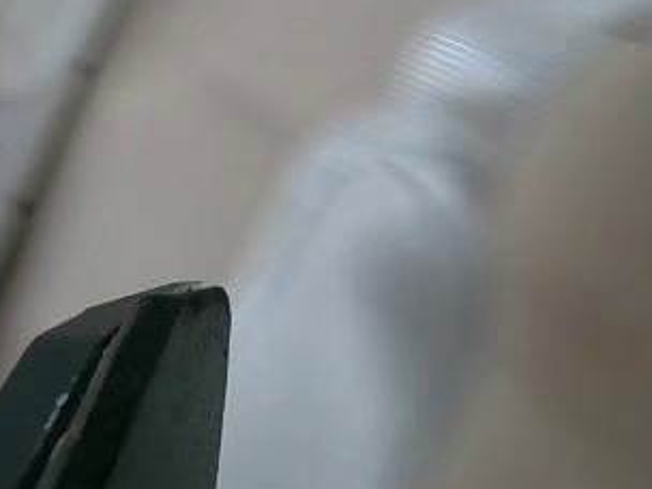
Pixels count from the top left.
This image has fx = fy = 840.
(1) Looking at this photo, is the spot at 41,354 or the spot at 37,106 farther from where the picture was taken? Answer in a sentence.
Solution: The spot at 37,106 lies farther out.
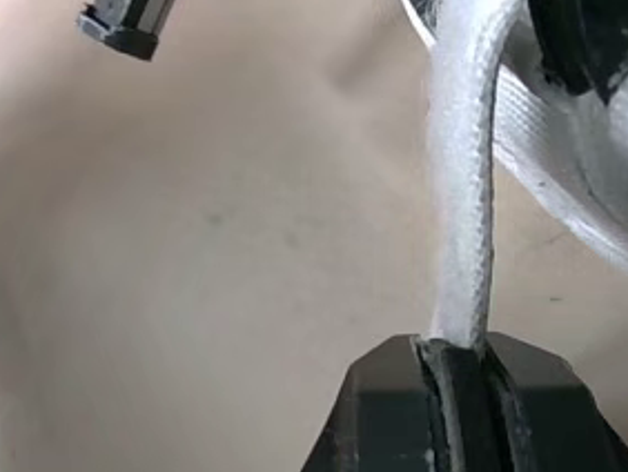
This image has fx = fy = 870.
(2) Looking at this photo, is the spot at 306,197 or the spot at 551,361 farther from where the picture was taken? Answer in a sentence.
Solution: The spot at 306,197 lies farther out.
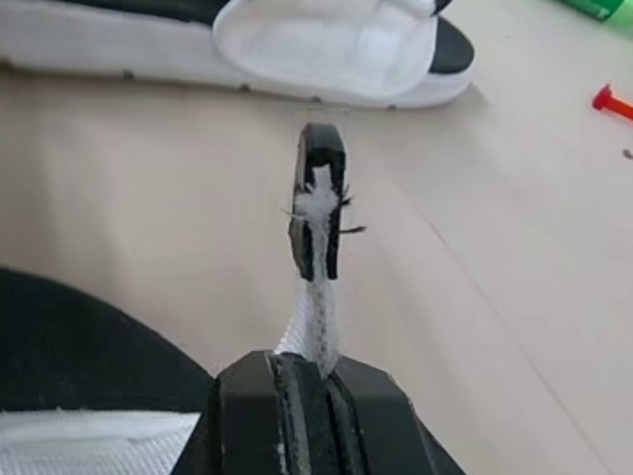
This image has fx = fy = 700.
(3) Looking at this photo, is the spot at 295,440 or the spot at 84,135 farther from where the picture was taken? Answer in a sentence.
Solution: The spot at 84,135 lies farther out.
